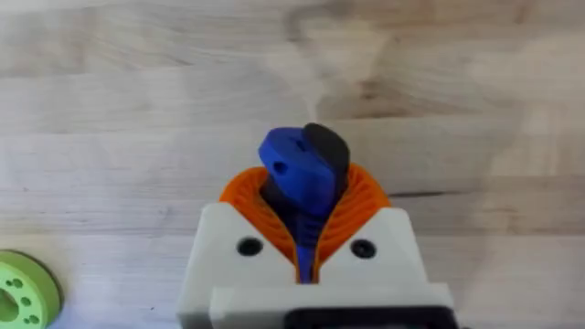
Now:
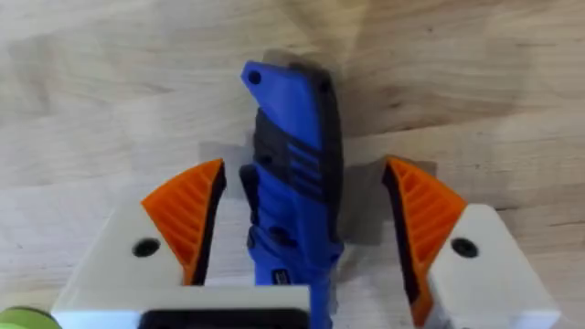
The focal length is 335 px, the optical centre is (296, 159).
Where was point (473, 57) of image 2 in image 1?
[429, 65]
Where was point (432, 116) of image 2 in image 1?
[395, 109]
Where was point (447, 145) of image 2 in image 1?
[405, 134]
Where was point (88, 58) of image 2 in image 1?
[125, 29]
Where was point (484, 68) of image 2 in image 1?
[437, 75]
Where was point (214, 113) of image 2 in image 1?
[222, 87]
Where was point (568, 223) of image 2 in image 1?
[495, 209]
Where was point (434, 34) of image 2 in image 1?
[401, 44]
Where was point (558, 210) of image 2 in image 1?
[488, 197]
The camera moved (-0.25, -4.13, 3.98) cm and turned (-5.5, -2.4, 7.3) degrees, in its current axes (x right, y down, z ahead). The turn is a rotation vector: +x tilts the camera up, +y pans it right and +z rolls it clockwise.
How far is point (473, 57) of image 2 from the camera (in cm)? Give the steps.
Match in image 1: (429, 65)
Lens distortion: small
Corrected for the turn = (429, 65) rotated by (5.5, 2.4, -7.3) degrees = (435, 9)
Parallax in y = 9 - 57 = -48 px
Pixels from centre = 9 - 159 = -150 px
Depth = (focal length * move down - pixels from centre * move ahead) / parallax = (335 * (-4.13) - (-150) * 3.98) / (-48) = (-1383.55 - (-597)) / (-48) = -786.55 / (-48) = 16.4 cm
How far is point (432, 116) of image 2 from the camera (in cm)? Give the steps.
Match in image 1: (395, 109)
Lens distortion: small
Corrected for the turn = (395, 109) rotated by (5.5, 2.4, -7.3) degrees = (403, 61)
Parallax in y = 61 - 116 = -55 px
Pixels from centre = 61 - 159 = -98 px
Depth = (focal length * move down - pixels from centre * move ahead) / parallax = (335 * (-4.13) - (-98) * 3.98) / (-55) = (-1383.55 - (-390.04)) / (-55) = -993.51 / (-55) = 18.1 cm
